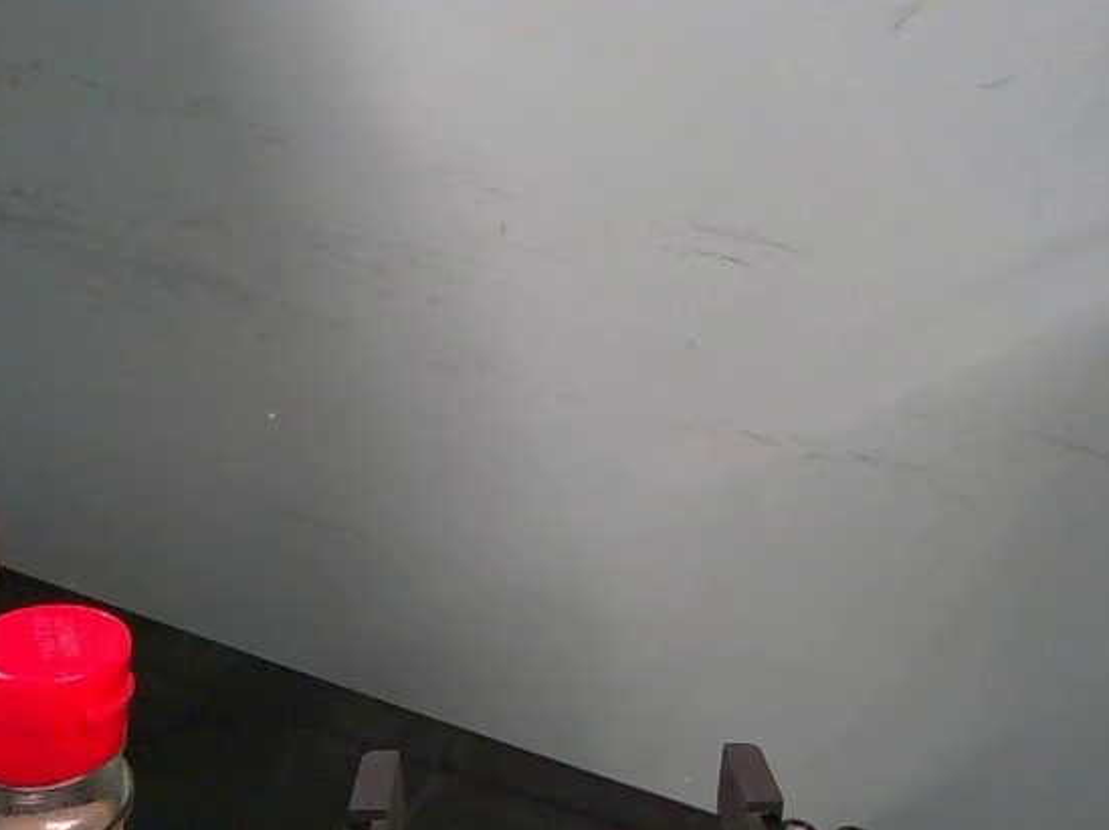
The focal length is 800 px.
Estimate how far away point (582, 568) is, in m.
0.705
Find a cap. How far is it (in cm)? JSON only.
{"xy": [47, 681], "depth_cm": 14.6}
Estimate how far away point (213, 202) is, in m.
0.692
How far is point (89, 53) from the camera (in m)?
0.680
